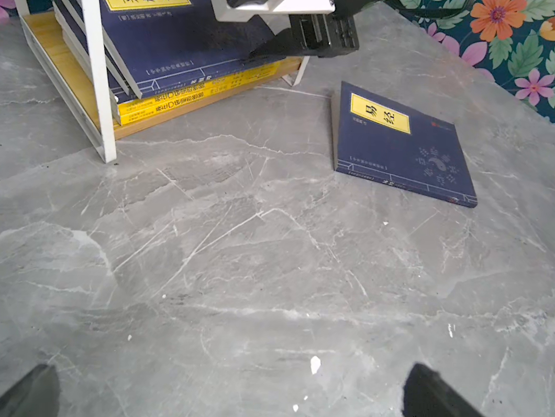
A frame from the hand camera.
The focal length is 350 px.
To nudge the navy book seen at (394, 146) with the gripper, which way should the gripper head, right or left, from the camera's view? right
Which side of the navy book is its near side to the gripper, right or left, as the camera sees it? left
